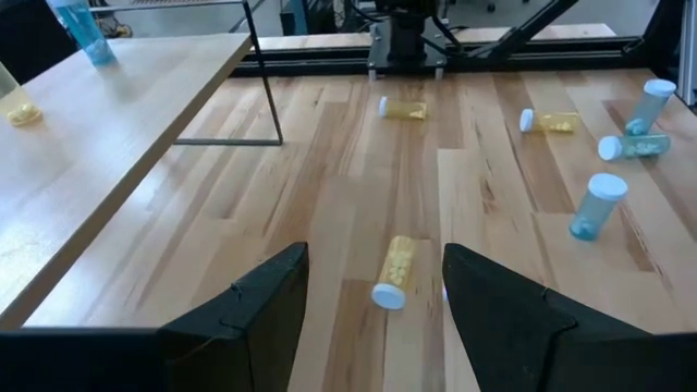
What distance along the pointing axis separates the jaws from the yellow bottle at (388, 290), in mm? ~142 millimeters.
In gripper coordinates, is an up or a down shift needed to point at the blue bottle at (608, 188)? Down.
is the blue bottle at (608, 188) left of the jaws Nope.
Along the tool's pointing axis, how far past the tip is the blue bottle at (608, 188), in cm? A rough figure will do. ~17 centimeters.
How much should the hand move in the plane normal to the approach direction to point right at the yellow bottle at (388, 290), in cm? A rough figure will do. Right by 2 centimeters and down by 11 centimeters.
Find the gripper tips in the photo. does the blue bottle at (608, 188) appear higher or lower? Higher.
